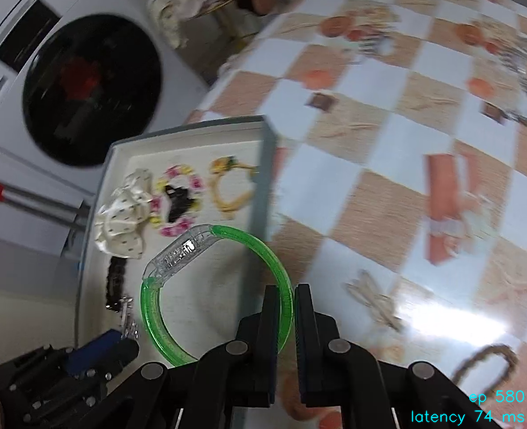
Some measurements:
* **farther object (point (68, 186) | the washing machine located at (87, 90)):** point (68, 186)
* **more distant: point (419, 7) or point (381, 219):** point (419, 7)
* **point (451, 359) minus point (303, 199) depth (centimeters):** -8.2
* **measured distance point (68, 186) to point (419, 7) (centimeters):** 100.3
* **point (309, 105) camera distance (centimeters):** 25.2
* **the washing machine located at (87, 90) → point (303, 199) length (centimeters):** 77.8
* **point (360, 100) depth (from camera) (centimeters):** 23.5
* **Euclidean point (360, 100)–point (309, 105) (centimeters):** 5.0
